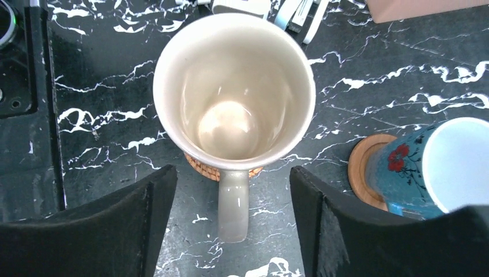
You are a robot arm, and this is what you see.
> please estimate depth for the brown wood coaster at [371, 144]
Maybe 11.4 inches.
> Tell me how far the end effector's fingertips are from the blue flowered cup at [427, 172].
Distance is 5.7 inches.
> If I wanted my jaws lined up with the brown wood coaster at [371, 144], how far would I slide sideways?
6.1 inches to the right to line up with the brown wood coaster at [371, 144].
